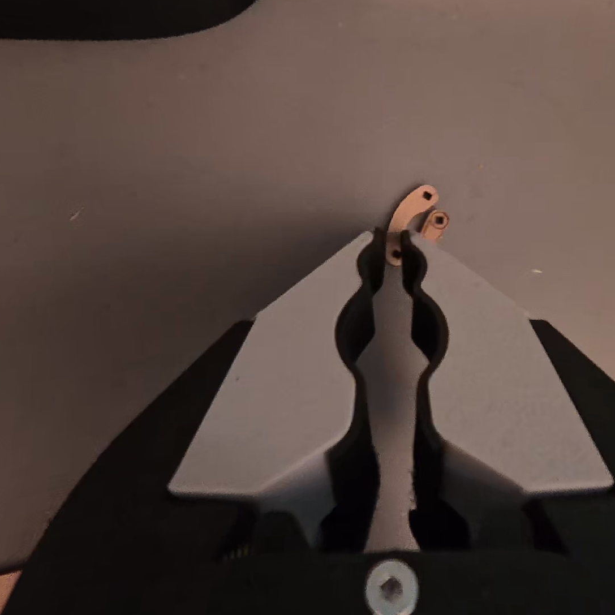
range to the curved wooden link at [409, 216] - 0.153 meters
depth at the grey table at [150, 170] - 0.156 meters
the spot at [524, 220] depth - 0.154 meters
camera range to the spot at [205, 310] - 0.154 meters
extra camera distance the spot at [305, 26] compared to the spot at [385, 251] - 0.031 meters
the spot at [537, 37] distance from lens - 0.156 meters
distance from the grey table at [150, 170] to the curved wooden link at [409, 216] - 0.085 meters
